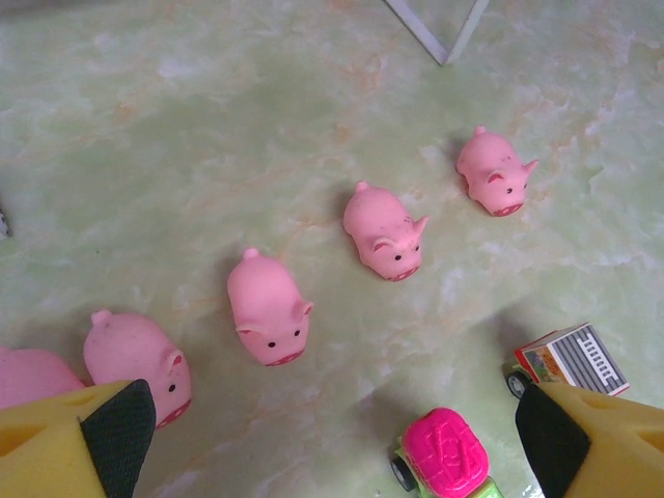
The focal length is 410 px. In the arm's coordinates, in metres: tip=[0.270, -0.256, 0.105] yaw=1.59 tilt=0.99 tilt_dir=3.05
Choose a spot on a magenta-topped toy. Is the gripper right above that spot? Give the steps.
Magenta-topped toy: at (444, 448)
Where the gripper would land: (302, 411)
Error right in the picture: about 0.049 m
Error up in the picture: about -0.014 m
Picture right, in the arm's axes = (cos(yaw), sin(yaw)) = (cos(1.59), sin(1.59)) = (-0.019, 1.000)
Picture up, in the arm's axes = (-sin(yaw), cos(yaw)) = (-1.000, -0.019)
Move = error right * picture right + error up * picture up = 0.049 * (-0.019, 1.000) + (-0.014) * (-1.000, -0.019) = (0.013, 0.049) m
Target = tip + move = (0.270, -0.256) + (0.013, 0.049) = (0.283, -0.207) m
Distance to move = sqrt(0.013^2 + 0.049^2) = 0.051 m
Lined up (within 0.02 m)? 0.051 >= 0.02, so no
